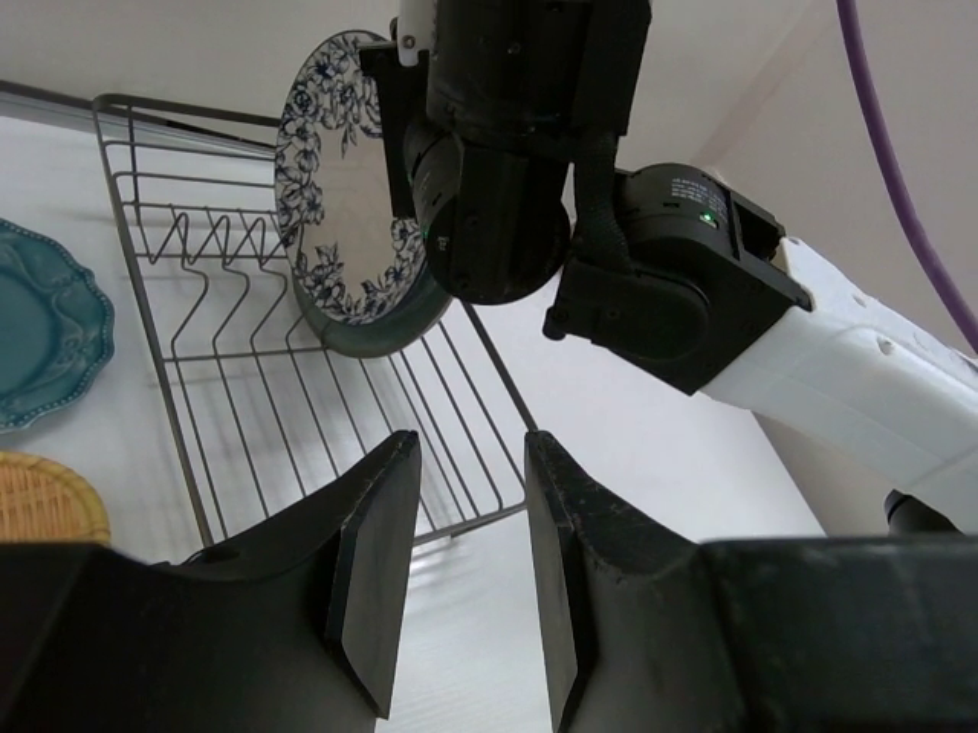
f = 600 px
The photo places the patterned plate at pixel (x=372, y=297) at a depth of 0.468m.
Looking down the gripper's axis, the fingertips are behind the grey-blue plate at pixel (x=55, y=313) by 0.232m.
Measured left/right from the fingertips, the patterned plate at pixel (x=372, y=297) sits 0.088m left.
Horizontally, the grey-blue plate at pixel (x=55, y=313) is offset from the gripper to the left.
